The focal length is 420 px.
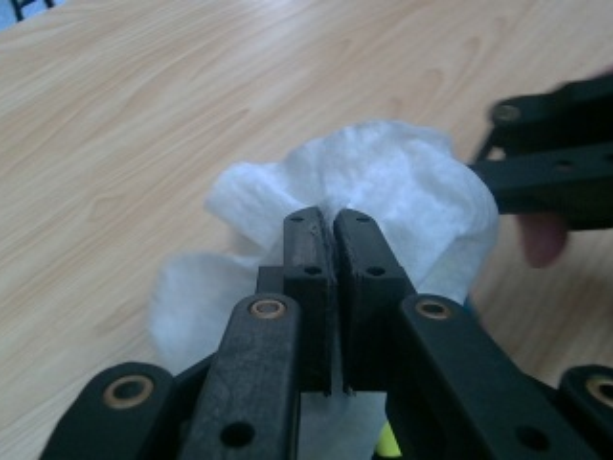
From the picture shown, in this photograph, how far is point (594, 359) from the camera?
0.606 ft

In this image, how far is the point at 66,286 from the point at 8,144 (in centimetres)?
10.9

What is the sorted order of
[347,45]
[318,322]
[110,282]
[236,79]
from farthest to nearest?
[347,45], [236,79], [110,282], [318,322]

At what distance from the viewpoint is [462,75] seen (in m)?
0.28

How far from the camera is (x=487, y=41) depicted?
0.30 m

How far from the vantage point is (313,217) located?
4.03 inches

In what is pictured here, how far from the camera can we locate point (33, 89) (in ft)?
0.86

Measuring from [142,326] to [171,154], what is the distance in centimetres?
10.2

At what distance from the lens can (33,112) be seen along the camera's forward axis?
0.822ft

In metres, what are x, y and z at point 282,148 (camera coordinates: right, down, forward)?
(-0.014, -0.047, 0.241)

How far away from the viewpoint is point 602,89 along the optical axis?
0.11m

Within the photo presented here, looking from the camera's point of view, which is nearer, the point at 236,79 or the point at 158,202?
the point at 158,202

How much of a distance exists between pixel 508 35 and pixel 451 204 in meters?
0.27

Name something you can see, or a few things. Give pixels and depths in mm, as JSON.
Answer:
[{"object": "crumpled white wipe", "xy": [389, 173], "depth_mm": 101}]

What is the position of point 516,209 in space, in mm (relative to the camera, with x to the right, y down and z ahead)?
(61, -6, 124)

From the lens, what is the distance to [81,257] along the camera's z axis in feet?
0.66

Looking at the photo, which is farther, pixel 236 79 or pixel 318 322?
pixel 236 79

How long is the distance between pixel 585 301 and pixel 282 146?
0.17m
